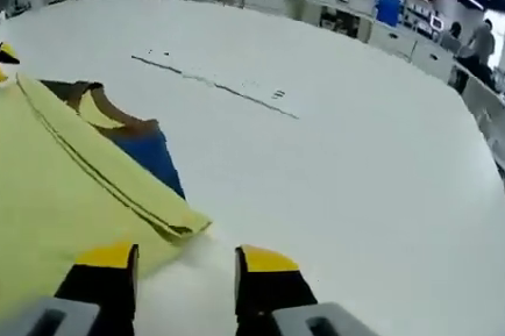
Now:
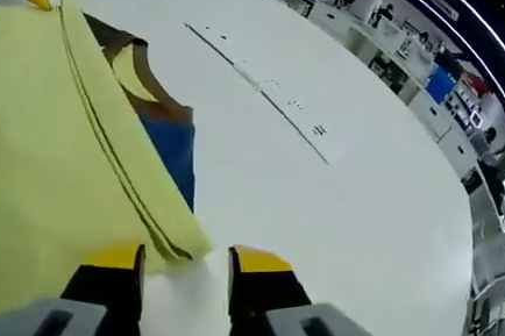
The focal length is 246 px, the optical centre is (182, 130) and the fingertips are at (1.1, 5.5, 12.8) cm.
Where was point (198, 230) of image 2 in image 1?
[193, 210]
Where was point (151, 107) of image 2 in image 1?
[122, 132]
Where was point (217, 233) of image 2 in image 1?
[211, 208]
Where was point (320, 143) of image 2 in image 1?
[284, 105]
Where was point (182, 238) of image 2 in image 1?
[180, 220]
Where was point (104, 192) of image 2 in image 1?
[102, 209]
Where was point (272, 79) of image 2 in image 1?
[220, 71]
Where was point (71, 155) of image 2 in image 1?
[68, 191]
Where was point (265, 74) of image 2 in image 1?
[213, 70]
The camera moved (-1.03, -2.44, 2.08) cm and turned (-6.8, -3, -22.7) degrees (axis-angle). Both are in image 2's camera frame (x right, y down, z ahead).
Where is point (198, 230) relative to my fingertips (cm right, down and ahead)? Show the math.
Same point in image 1: (193, 210)
Lens distortion: small
Without the rotation = (193, 210) rotated by (6.8, 3, 22.7) degrees = (180, 180)
Disparity in y = 180 − 230 = -50 px
Pixels from centre = 180 − 130 = 50 px
Depth = (focal length × move down − pixels from centre × move ahead) ÷ disparity = (246 × (-2.44) − 50 × 2.08) ÷ (-50) = (-600.24 − 104) ÷ (-50) = -704.24 ÷ (-50) = 14.1 cm
Right of the camera ≈ 1.0 cm
Down from the camera ≈ 6.1 cm
Offset = (right, down, depth) − fingertips = (1.0, 6.1, 14.1) − (1.1, 5.5, 12.8) = (-0.1, 0.6, 1.3) cm
Between the fingers? maybe
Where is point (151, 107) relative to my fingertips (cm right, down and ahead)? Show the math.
Same point in image 1: (122, 132)
Lens distortion: small
Without the rotation = (122, 132) rotated by (6.8, 3, 22.7) degrees = (144, 83)
Disparity in y = 83 − 107 = -24 px
Pixels from centre = 83 − 130 = -47 px
Depth = (focal length × move down − pixels from centre × move ahead) ÷ disparity = (246 × (-2.44) − (-47) × 2.08) ÷ (-24) = (-600.24 − (-97.76)) ÷ (-24) = -502.48 ÷ (-24) = 20.9 cm
Right of the camera = (x − centre x) × depth ÷ focal length = (151 − 182) × 20.9 ÷ 246 = -2.6 cm
Down from the camera = (y − centre y) × depth ÷ focal length = (107 − 130) × 20.9 ÷ 246 = -2.0 cm
Offset = (right, down, depth) − fingertips = (-2.6, -2.0, 20.9) − (1.1, 5.5, 12.8) = (-3.7, -7.5, 8.1) cm
Between the fingers? no
